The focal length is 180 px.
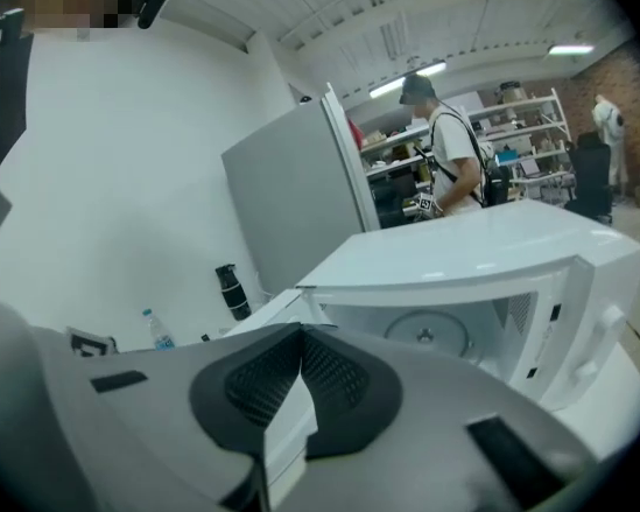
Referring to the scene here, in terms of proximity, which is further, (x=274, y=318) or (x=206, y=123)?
(x=206, y=123)

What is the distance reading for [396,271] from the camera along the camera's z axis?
22.1cm

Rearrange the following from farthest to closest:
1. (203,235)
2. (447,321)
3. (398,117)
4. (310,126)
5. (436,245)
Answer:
(398,117)
(203,235)
(310,126)
(447,321)
(436,245)

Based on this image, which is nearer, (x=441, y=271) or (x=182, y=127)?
(x=441, y=271)

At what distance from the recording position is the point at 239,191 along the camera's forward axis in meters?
0.695

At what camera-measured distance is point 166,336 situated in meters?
0.473

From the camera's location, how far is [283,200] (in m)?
0.648

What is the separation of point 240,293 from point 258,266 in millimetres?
146

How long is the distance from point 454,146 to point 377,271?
0.833m

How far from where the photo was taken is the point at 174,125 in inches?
21.00

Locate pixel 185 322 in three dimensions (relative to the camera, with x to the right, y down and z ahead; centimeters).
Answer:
(-51.5, 27.5, 56.9)

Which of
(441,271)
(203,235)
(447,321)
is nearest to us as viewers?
(441,271)

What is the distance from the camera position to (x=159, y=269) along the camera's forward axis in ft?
1.657

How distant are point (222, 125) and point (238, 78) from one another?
589 millimetres

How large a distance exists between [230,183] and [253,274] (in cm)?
47.1

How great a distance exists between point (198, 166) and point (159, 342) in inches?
30.23

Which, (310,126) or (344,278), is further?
(310,126)

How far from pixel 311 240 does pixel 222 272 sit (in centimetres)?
41.0

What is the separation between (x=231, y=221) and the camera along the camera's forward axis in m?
0.805

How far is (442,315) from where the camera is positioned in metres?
0.379

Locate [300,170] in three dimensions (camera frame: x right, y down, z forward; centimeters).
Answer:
(-6.8, -30.6, 59.1)

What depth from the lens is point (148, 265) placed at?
1.551 feet

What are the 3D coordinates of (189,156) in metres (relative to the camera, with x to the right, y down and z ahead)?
(-0.601, -0.453, 0.616)
